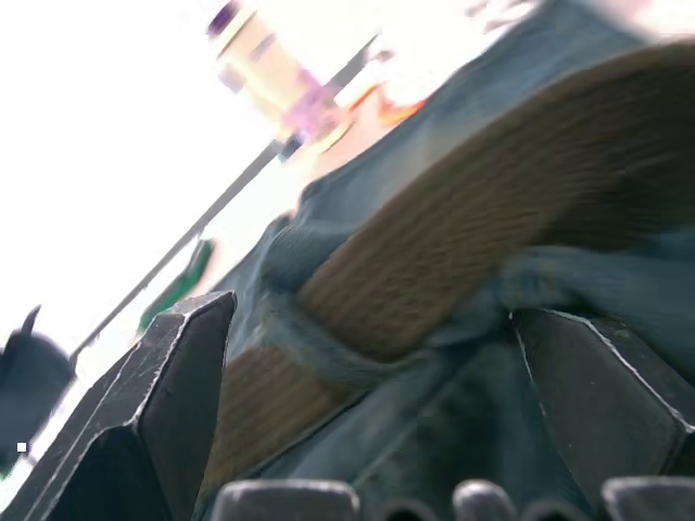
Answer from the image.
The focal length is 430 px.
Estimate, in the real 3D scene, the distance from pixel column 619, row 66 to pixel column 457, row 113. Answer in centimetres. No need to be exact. 23 cm.
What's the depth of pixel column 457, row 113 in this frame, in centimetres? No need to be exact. 30 cm.
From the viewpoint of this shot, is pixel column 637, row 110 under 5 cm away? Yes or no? No.
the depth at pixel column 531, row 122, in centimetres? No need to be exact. 8 cm.
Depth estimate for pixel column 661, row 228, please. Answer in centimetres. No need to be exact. 9 cm.
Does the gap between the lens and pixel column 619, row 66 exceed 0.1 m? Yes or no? No.
